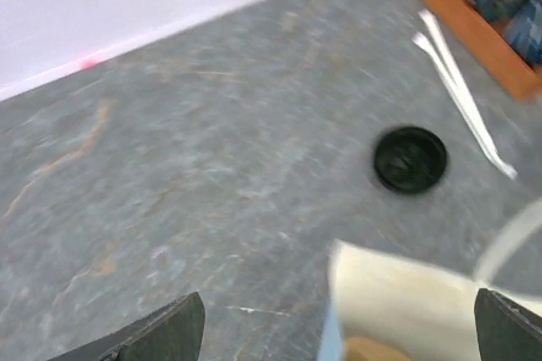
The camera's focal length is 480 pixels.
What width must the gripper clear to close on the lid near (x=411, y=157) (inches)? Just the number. 3.4
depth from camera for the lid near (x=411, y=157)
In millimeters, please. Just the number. 575
